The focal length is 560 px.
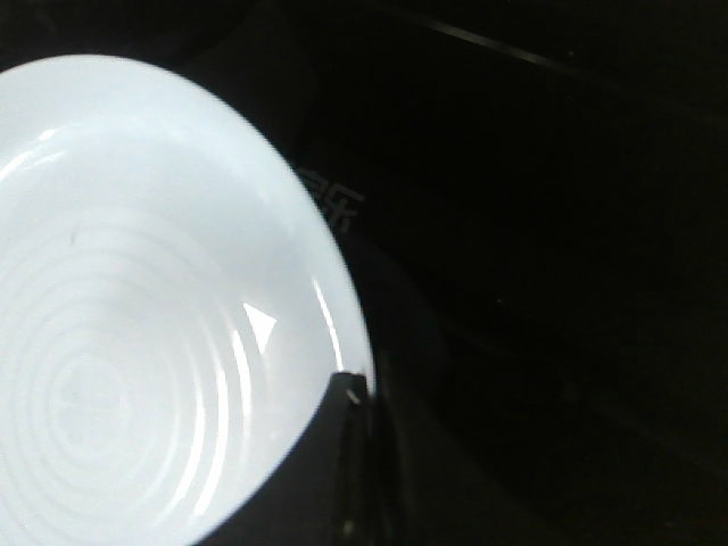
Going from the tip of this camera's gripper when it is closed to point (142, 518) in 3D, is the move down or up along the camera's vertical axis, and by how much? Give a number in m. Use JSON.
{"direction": "down", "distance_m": 0.030}

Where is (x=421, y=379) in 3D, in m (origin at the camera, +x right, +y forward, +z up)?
(0.020, 0.180, -0.038)

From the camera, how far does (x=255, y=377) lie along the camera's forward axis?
133mm

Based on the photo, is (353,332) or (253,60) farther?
(253,60)

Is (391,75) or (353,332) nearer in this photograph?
(353,332)

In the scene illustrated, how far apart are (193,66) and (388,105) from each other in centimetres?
8.9

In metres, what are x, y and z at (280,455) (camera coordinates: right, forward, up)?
(-0.018, 0.128, -0.045)

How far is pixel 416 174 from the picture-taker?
19.6 cm

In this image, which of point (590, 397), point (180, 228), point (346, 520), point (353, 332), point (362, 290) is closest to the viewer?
point (346, 520)

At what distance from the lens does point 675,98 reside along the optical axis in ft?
0.585

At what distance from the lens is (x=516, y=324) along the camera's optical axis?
0.177 metres

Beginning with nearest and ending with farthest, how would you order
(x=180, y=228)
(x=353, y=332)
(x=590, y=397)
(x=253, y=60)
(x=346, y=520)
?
(x=346, y=520) → (x=353, y=332) → (x=180, y=228) → (x=590, y=397) → (x=253, y=60)

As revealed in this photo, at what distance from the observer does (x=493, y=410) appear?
0.567ft

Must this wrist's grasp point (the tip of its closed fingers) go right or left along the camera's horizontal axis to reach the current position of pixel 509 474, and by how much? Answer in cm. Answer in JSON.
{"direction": "right", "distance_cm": 4.1}

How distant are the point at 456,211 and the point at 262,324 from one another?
8.6 centimetres

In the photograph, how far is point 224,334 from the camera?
13.5 centimetres

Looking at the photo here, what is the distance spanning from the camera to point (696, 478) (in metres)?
0.156

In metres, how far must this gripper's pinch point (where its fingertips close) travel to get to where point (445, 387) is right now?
0.066

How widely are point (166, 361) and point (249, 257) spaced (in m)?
0.033

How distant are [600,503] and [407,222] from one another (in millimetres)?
102

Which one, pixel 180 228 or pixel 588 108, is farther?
pixel 588 108

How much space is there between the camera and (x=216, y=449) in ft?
0.440

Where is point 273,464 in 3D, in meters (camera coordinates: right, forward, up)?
(-0.020, 0.129, -0.047)

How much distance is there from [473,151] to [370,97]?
45 millimetres

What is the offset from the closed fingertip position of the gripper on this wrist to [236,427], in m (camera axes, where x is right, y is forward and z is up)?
(-0.032, 0.017, -0.008)

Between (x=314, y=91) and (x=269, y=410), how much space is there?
0.130 meters

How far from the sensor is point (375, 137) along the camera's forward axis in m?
0.203
